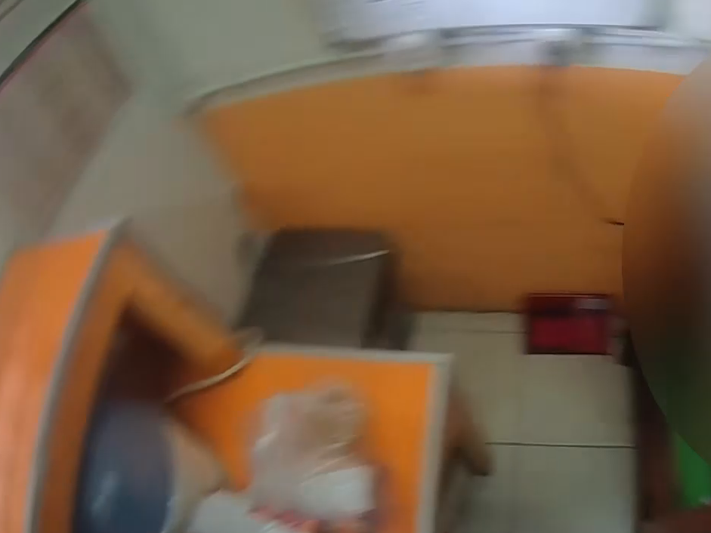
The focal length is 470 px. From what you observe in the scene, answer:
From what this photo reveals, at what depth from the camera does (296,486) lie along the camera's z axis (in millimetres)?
503

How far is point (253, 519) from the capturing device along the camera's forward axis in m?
0.477

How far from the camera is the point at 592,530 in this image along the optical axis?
1.119m

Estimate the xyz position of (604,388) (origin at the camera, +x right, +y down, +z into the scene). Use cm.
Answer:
(76.0, 37.7, 124.5)

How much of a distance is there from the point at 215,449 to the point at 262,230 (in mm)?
797

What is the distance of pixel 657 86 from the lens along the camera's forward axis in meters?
0.652

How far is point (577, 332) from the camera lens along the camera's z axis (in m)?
1.440

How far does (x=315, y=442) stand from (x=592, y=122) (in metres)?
0.751

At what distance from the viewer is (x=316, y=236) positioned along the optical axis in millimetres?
1288

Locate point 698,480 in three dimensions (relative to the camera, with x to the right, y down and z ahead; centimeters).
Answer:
(84.7, 55.0, 84.8)

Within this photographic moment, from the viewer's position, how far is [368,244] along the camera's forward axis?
1281 mm

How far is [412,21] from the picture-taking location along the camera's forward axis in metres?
0.778

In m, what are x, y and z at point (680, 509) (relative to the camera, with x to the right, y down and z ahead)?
(0.841, 0.665, 0.892)

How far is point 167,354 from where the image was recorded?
0.710 m
